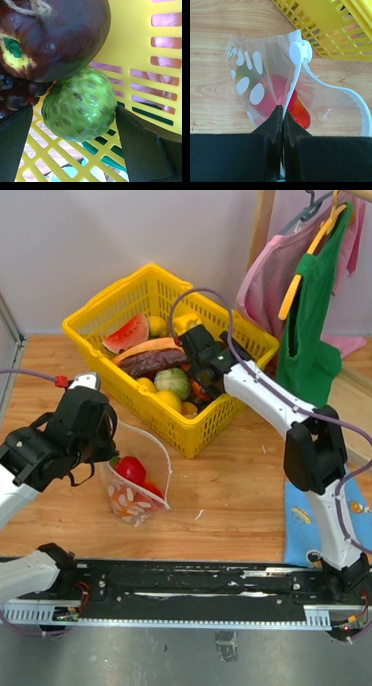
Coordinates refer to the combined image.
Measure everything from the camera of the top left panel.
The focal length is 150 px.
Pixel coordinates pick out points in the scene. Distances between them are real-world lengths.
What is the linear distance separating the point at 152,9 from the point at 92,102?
7.9cm

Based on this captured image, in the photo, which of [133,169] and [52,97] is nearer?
[133,169]

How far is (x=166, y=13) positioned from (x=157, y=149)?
8.7 centimetres

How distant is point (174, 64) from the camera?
0.381 feet

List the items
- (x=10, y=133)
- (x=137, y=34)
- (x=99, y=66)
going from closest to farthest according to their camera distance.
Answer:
(x=10, y=133) → (x=137, y=34) → (x=99, y=66)

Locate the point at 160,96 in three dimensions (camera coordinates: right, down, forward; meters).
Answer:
(0.064, 0.005, 0.139)

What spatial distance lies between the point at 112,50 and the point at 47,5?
0.084m

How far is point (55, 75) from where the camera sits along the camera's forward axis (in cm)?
9.5

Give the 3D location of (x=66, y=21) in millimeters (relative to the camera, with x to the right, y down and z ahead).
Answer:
(-13, -36, 75)

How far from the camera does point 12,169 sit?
10.4 cm

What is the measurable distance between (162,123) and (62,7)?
140 mm

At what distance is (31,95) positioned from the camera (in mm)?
135

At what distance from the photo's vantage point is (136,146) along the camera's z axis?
0.098m

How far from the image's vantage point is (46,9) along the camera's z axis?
0.223ft

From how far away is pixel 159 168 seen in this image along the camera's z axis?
7.1 centimetres

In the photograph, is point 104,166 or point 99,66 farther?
point 99,66

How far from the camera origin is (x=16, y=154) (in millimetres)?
109

